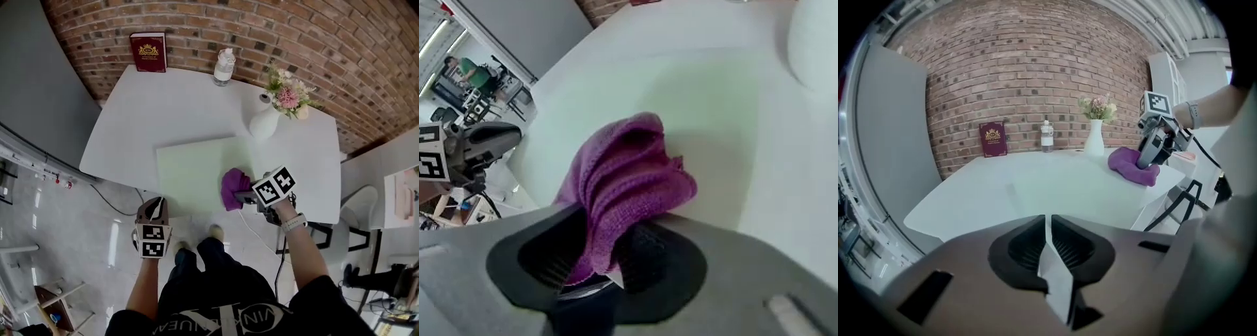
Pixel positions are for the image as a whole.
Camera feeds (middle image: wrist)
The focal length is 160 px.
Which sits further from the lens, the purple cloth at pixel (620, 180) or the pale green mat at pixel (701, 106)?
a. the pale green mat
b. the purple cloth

a

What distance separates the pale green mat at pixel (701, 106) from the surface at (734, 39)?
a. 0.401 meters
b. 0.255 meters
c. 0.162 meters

c

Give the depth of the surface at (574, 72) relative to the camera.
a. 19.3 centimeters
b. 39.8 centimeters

b

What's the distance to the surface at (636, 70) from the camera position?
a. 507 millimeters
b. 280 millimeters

b

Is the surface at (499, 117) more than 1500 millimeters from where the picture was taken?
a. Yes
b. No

a

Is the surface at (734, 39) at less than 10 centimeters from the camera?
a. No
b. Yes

a

